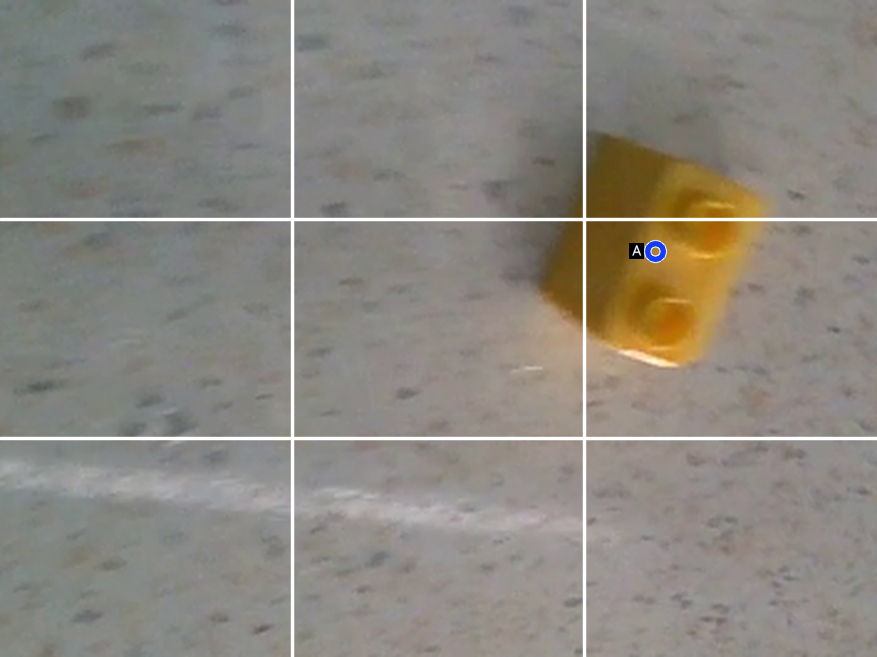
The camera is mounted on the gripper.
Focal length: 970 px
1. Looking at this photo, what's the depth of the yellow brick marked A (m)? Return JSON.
{"value_m": 0.152}
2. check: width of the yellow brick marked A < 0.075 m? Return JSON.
{"value": true}
